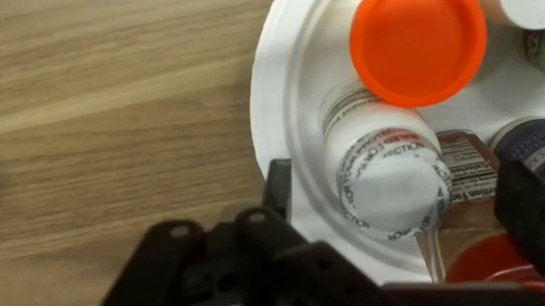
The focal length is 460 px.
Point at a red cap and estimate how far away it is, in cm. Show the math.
Location: (419, 31)
Edge pixels: (350, 38), (486, 38)
Apparent span = 486 - 350 = 136 px
Real span ≈ 4.9 cm
Depth = focal length × real span / apparent span = 460 × 4.9 / 136 = 16.6 cm
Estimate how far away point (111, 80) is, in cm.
23.3
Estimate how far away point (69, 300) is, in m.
0.277
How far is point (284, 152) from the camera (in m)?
0.226
